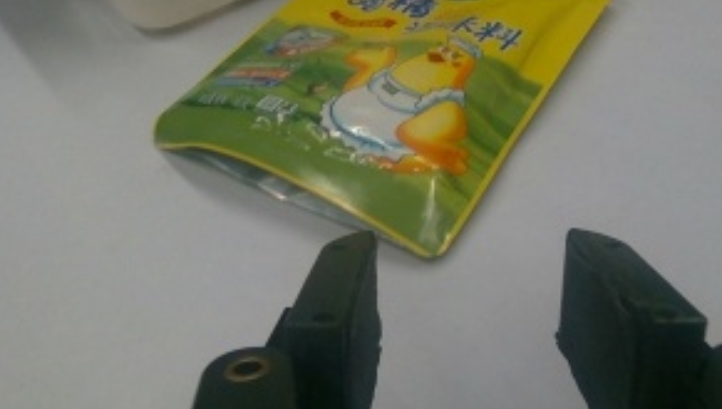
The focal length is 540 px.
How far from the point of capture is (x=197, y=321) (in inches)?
7.24

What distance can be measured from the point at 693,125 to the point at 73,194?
25.7 cm

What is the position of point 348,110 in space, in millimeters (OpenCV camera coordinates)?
(-4, -36, 210)

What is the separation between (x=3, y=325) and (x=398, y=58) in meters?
0.173

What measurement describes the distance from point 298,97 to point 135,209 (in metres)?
0.078

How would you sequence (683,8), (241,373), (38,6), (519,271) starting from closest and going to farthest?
1. (241,373)
2. (519,271)
3. (683,8)
4. (38,6)

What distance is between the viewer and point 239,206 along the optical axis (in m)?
0.217

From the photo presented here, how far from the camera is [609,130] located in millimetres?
214

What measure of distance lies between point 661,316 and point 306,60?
0.646 ft

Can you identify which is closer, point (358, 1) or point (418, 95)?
point (418, 95)

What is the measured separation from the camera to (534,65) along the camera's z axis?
0.231 metres

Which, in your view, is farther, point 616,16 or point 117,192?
point 616,16

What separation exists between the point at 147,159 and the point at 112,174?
1.5 centimetres

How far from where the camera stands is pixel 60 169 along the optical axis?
0.813 feet

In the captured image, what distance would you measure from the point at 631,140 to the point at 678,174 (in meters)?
0.024

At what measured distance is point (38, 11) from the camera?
1.153 ft

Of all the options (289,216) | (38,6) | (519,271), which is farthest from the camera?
(38,6)

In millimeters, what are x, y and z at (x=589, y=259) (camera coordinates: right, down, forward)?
(37, 9, 84)

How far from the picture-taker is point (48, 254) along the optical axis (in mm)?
215

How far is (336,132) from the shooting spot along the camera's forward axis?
0.668ft

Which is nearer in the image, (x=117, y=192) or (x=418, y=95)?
(x=418, y=95)

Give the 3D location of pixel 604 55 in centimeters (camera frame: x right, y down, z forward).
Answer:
(11.6, -7.1, 24.9)

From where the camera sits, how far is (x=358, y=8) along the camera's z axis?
28.3 cm
